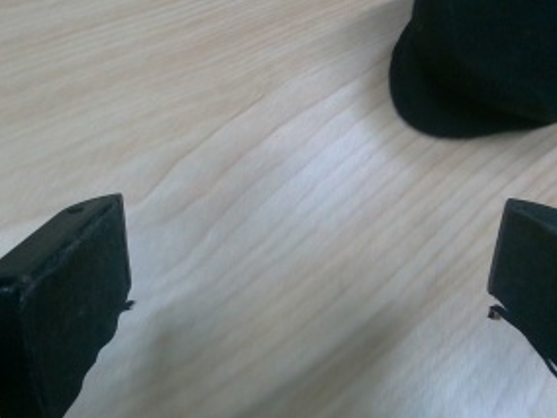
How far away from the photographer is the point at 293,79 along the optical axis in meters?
0.160

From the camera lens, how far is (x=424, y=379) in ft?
0.379

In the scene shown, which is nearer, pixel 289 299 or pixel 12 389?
pixel 12 389

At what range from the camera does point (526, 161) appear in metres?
0.154

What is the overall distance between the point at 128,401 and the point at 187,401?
0.048ft

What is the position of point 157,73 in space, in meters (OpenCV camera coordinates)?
(-0.044, -0.050, 0.154)

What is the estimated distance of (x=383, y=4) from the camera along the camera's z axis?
7.29 inches

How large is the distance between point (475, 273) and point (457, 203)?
0.080ft

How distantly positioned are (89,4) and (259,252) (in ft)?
0.409

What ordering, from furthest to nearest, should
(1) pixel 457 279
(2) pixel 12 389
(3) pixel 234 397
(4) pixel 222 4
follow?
1. (4) pixel 222 4
2. (1) pixel 457 279
3. (3) pixel 234 397
4. (2) pixel 12 389

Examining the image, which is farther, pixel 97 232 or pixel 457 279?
pixel 457 279

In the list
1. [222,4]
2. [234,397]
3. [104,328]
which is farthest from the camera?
[222,4]

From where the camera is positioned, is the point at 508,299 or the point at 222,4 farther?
the point at 222,4

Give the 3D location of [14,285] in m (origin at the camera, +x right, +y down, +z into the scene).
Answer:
(-0.038, 0.011, 0.060)

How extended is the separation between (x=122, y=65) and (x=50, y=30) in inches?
1.33

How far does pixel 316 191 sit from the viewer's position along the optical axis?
13.9 centimetres

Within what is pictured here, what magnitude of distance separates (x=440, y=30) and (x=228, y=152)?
82mm

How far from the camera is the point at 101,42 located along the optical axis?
0.158m

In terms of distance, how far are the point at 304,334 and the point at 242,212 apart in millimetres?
41

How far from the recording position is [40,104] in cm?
14.2

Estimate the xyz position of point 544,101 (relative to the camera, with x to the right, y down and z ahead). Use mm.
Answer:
(94, -38, 150)

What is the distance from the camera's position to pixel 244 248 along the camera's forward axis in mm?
127

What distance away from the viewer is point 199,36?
0.540 feet
